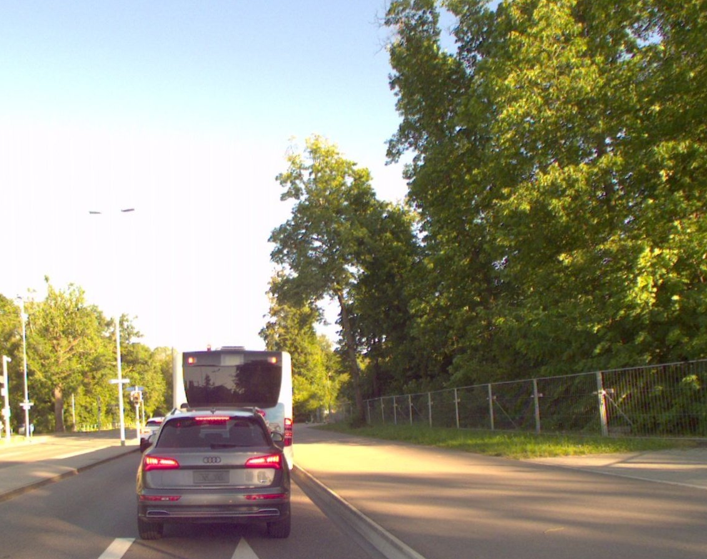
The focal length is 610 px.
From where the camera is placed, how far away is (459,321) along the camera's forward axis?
99.9 ft

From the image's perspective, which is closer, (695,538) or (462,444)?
(695,538)

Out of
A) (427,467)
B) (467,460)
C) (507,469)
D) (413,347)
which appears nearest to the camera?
(507,469)

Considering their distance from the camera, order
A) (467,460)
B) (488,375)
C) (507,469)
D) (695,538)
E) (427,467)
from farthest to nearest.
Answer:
(488,375) → (467,460) → (427,467) → (507,469) → (695,538)

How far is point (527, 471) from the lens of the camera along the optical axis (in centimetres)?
1207

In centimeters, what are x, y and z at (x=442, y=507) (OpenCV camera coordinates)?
(119, 303, 822)

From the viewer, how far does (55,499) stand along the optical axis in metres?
9.83

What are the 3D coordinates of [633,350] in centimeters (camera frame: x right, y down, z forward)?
(739, 211, 1857)

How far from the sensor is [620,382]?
20111 mm

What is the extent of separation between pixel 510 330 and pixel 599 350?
3915mm

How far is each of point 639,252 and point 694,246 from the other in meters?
1.45

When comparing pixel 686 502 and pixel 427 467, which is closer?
pixel 686 502

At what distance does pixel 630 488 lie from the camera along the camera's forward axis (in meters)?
9.43

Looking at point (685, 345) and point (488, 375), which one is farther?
point (488, 375)

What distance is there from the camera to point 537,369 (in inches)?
1001

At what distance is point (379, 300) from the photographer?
42.1 meters

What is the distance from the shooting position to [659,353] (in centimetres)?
1942

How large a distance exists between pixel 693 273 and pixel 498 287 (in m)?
12.0

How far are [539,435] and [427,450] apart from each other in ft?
11.9

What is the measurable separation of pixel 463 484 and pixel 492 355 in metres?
19.0

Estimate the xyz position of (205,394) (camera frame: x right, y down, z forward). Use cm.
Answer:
(-306, 230, 1216)

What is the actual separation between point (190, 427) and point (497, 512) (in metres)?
3.99

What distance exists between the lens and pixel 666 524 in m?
6.83
